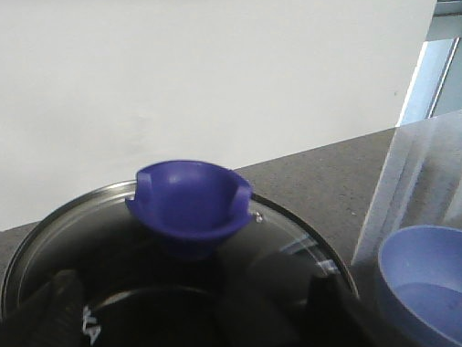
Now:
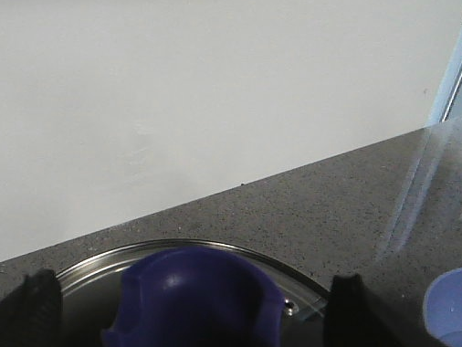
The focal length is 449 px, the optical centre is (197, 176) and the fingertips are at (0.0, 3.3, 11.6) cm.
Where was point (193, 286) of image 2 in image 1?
[187, 185]
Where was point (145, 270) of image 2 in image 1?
[153, 171]
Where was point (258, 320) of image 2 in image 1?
[233, 201]
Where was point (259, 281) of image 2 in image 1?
[236, 181]
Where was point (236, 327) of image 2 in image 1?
[219, 211]
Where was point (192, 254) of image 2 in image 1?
[187, 164]
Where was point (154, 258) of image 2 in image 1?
[160, 164]
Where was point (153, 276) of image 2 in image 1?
[159, 175]
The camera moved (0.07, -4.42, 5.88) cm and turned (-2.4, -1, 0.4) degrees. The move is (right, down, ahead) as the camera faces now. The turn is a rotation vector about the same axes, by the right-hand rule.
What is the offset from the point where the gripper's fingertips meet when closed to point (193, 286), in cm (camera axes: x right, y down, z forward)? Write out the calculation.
Match in image 1: (187, 185)
Lens distortion: small
With the camera's turn undone = (187, 185) rotated by (2.4, 1, -0.4) degrees = (195, 166)
Shift in y = 166 − 286 = -120 px
Pixels from centre = 166 − 176 = -10 px
Depth = (focal length × move down − pixels from centre × move ahead) ÷ shift = (449 × (-4.42) − (-10) × 5.88) ÷ (-120) = (-1984.58 − (-58.8)) ÷ (-120) = -1925.78 ÷ (-120) = 16.0 cm
Right of the camera = (x − centre x) × depth ÷ focal length = (193 − 197) × 16.0 ÷ 449 = -0.1 cm
Down from the camera = (y − centre y) × depth ÷ focal length = (286 − 176) × 16.0 ÷ 449 = 3.9 cm
From the fingertips = (right, down, depth) − fingertips = (-0.1, 3.9, 16.0) − (0.0, 3.3, 11.6) = (-0.1, 0.6, 4.4) cm
Between the fingers? no
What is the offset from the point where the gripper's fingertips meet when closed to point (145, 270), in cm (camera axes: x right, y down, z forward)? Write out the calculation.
Match in image 1: (153, 171)
Lens distortion: small
With the camera's turn undone = (153, 171) rotated by (2.4, 1, -0.4) degrees = (161, 152)
Shift in y = 152 − 270 = -118 px
Pixels from centre = 152 − 176 = -24 px
Depth = (focal length × move down − pixels from centre × move ahead) ÷ shift = (449 × (-4.42) − (-24) × 5.88) ÷ (-118) = (-1984.58 − (-141.12)) ÷ (-118) = -1843.46 ÷ (-118) = 15.6 cm
Right of the camera = (x − centre x) × depth ÷ focal length = (145 − 197) × 15.6 ÷ 449 = -1.8 cm
Down from the camera = (y − centre y) × depth ÷ focal length = (270 − 176) × 15.6 ÷ 449 = 3.3 cm
From the fingertips = (right, down, depth) − fingertips = (-1.8, 3.3, 15.6) − (0.0, 3.3, 11.6) = (-1.8, 0.0, 4.0) cm
Between the fingers? no
